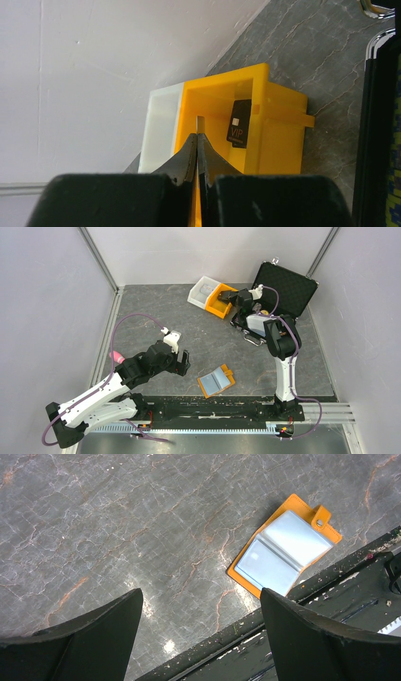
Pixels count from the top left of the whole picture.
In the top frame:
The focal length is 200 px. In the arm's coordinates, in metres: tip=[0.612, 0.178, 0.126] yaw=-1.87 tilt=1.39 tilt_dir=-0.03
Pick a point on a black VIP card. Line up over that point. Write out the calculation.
Black VIP card: pixel (240, 123)
Going straight down, the gripper lands at: (287, 152)
Offset right in the image ≈ -0.048 m
Offset up in the image ≈ 0.041 m
Image right, in the arm's axes = (cos(yaw), sin(yaw)) = (cos(-1.87), sin(-1.87)) = (-0.295, -0.956)
Image up, in the arm's axes = (-sin(yaw), cos(yaw)) = (0.956, -0.295)
Move = offset right × image right + offset up × image up = -0.048 × (-0.295, -0.956) + 0.041 × (0.956, -0.295) = (0.053, 0.034) m
Target = tip + move = (0.612, 0.178) + (0.053, 0.034) = (0.665, 0.212) m
Length of the move = √(0.053² + 0.034²) = 0.063 m
Already lined up (within 0.02 m)? 0.063 ≥ 0.02, so no
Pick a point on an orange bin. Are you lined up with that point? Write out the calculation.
Orange bin: pixel (279, 137)
Going straight down, the gripper lands at: (287, 152)
Offset right in the image ≈ 0.027 m, ignoring height (the point only appears left of the landing spot because of the viewpoint)
Offset up in the image ≈ 0.003 m
Image right, in the arm's axes = (cos(yaw), sin(yaw)) = (cos(-1.87), sin(-1.87)) = (-0.295, -0.956)
Image up, in the arm's axes = (-sin(yaw), cos(yaw)) = (0.956, -0.295)
Move = offset right × image right + offset up × image up = 0.027 × (-0.295, -0.956) + 0.003 × (0.956, -0.295) = (-0.005, -0.027) m
Target = tip + move = (0.612, 0.178) + (-0.005, -0.027) = (0.607, 0.151) m
Length of the move = √((-0.005)² + (-0.027)²) = 0.027 m
Lined up (within 0.02 m)? 0.027 ≥ 0.02, so no
